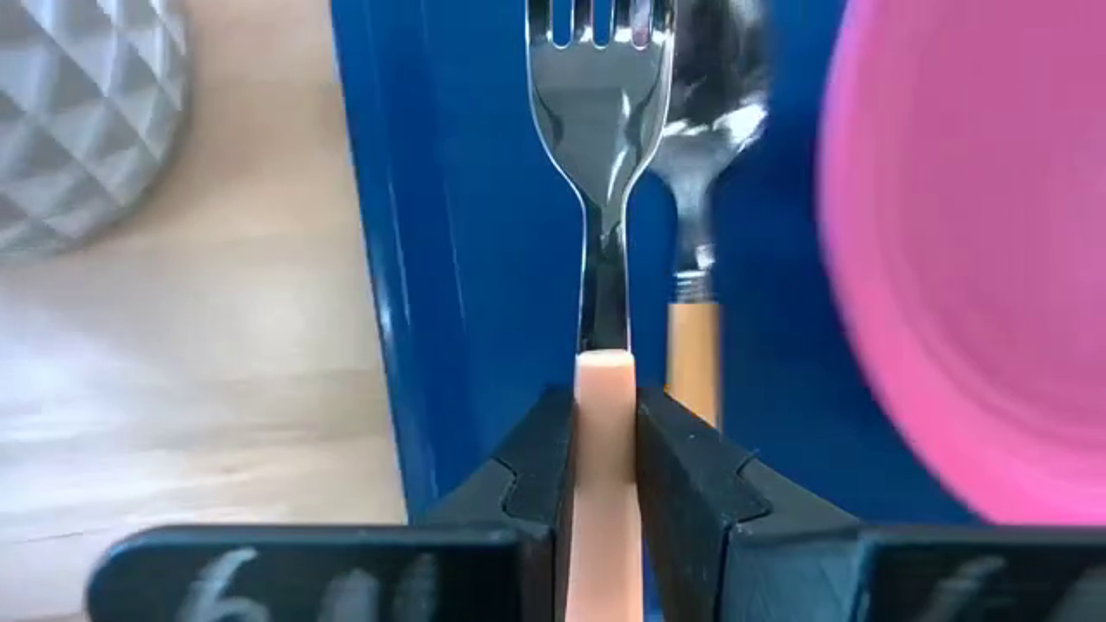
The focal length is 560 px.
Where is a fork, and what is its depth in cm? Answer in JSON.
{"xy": [600, 85], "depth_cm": 8.9}
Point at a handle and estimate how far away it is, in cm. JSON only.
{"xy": [693, 317], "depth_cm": 17.5}
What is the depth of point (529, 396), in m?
0.190
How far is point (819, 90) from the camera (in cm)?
17.4
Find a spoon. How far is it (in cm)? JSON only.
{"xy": [719, 78], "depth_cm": 15.7}
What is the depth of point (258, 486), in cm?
19.7
